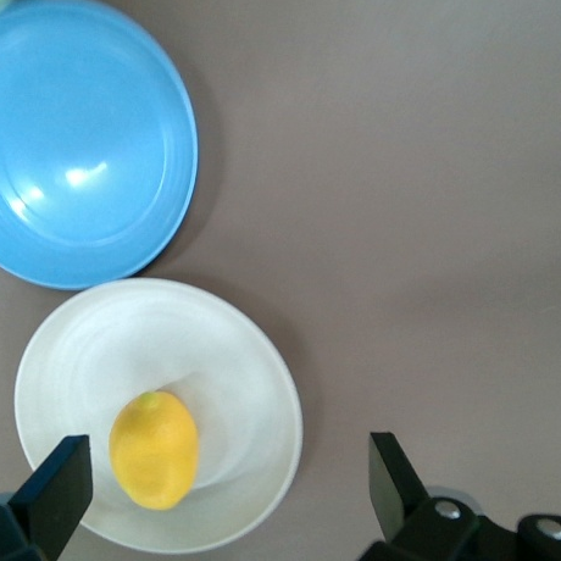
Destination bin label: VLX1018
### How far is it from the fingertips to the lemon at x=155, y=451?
0.188 metres.

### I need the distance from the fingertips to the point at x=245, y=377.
0.199 metres.

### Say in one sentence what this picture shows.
A yellow lemon sits in a white dish beside a blue plate on a plain greyish-brown surface, with dark gripper fingers at the bottom edge.

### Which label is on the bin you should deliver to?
The destination bin label is VLX1018.

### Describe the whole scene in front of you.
A blue plate with nothing on it is partly in view at the upper left, and below it is a white dish holding a yellow lemon. Both rest on a plain greyish-brown surface that is mostly bare on the right. Your dark gripper fingers reach in from the bottom corners.

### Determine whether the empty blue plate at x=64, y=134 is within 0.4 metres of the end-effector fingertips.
Yes.

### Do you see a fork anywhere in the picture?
No, there's no fork.

